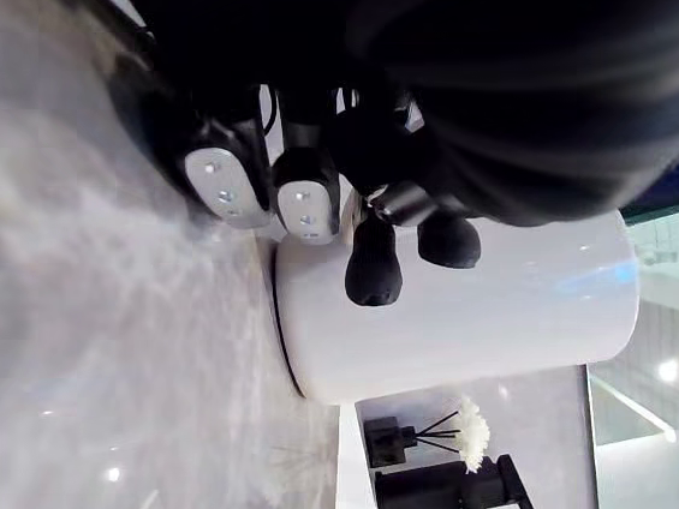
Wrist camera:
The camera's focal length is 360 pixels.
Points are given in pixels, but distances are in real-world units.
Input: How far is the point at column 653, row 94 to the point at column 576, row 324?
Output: 10.5 centimetres
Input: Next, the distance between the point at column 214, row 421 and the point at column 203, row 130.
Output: 7.0 centimetres
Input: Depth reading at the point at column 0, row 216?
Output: 5.2 centimetres
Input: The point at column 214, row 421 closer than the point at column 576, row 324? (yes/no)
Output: yes
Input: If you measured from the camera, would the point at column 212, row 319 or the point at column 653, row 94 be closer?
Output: the point at column 653, row 94
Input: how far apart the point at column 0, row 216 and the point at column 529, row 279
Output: 13.7 centimetres
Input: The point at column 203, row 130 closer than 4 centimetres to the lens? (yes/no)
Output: no
